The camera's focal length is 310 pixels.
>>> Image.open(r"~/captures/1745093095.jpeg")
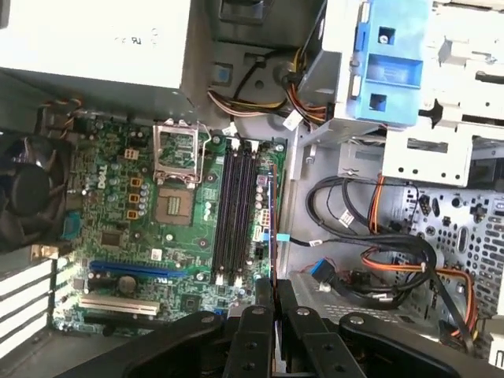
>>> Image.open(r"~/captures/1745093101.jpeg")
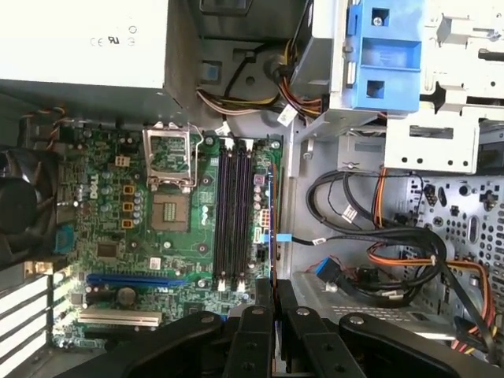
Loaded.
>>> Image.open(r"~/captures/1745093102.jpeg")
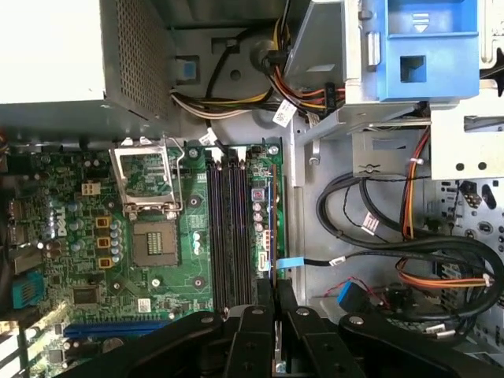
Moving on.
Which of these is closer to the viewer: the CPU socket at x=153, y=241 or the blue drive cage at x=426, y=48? The blue drive cage.
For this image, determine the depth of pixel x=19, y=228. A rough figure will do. 277mm.
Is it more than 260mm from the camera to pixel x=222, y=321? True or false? False.
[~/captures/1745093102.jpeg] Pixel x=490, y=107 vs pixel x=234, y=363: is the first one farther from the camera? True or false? True.
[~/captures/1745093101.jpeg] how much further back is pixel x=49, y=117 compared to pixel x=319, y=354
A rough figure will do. 198mm.
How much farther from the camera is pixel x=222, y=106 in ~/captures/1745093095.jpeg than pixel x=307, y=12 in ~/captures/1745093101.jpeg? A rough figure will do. 125mm.
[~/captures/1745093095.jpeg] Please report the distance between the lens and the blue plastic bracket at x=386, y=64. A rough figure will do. 207mm.
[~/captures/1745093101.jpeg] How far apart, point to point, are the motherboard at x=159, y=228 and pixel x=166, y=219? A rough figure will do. 13mm.
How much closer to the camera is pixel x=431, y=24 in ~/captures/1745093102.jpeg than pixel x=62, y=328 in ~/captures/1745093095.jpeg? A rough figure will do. 227mm.
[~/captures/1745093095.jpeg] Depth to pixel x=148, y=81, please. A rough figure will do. 209mm.
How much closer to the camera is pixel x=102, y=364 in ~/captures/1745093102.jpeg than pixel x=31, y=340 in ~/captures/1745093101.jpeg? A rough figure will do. 238mm.
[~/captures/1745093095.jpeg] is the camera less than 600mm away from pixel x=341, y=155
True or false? True.
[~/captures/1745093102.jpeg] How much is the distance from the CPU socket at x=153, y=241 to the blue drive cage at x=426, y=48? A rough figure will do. 249mm.
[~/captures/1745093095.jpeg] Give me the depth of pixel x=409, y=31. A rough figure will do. 201mm.
